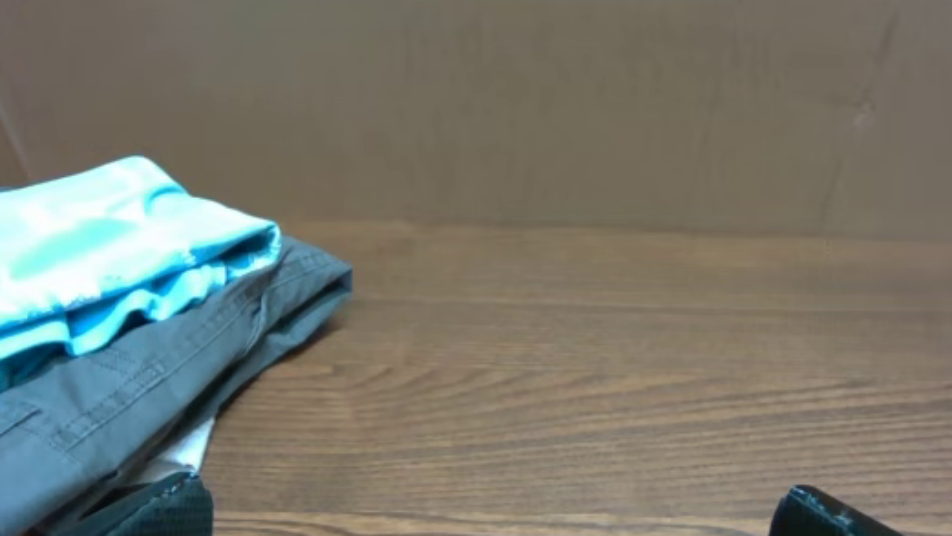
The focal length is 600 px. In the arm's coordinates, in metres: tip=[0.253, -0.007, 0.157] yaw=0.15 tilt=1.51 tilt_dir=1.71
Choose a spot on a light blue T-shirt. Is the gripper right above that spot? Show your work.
Light blue T-shirt: pixel (83, 251)
Going straight down, the gripper lands: below the picture
Error right in the picture ≈ -0.225 m
Error up in the picture ≈ 0.231 m
Picture right, in the arm's axes = (cos(yaw), sin(yaw)) = (cos(0.15), sin(0.15)) = (0.989, 0.149)
Picture up, in the arm's axes = (-sin(yaw), cos(yaw)) = (-0.149, 0.989)
Move = error right · picture right + error up · picture up = -0.225 · (0.989, 0.149) + 0.231 · (-0.149, 0.989) = (-0.257, 0.195) m
New position = tip + move = (0.253, -0.007) + (-0.257, 0.195) = (-0.004, 0.188) m
Length of the move = √((-0.257)² + 0.195²) = 0.323 m
Lined up (within 0.02 m)? 0.323 ≥ 0.02, so no
